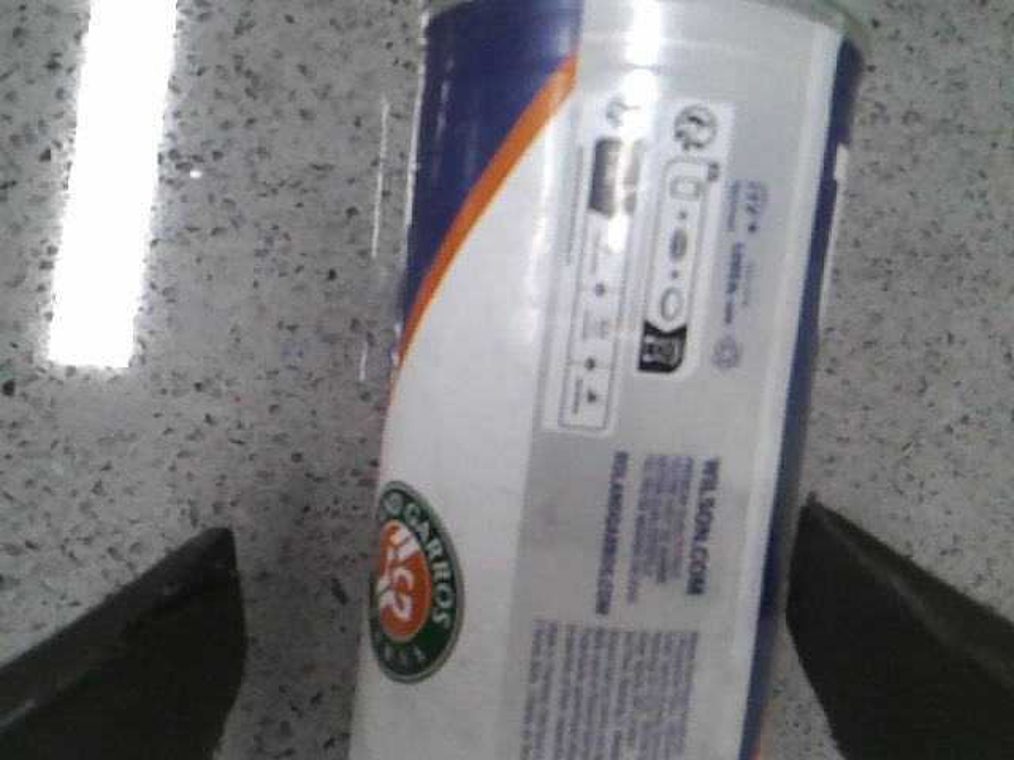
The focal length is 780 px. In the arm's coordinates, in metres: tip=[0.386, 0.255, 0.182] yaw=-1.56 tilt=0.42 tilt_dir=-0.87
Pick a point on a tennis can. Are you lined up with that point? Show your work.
Tennis can: at (628, 170)
Where the gripper would land: (522, 575)
Error right in the picture ≈ 0.004 m
Error up in the picture ≈ 0.055 m
Picture right, in the arm's axes = (cos(yaw), sin(yaw)) = (cos(-1.56), sin(-1.56)) = (0.011, -1.000)
Picture up, in the arm's axes = (-sin(yaw), cos(yaw)) = (1.000, 0.011)
Move = error right * picture right + error up * picture up = 0.004 * (0.011, -1.000) + 0.055 * (1.000, 0.011) = (0.055, -0.003) m
Target = tip + move = (0.386, 0.255) + (0.055, -0.003) = (0.441, 0.252) m
Length of the move = sqrt(0.055^2 + (-0.003)^2) = 0.055 m
Lined up (within 0.02 m)? 0.055 >= 0.02, so no
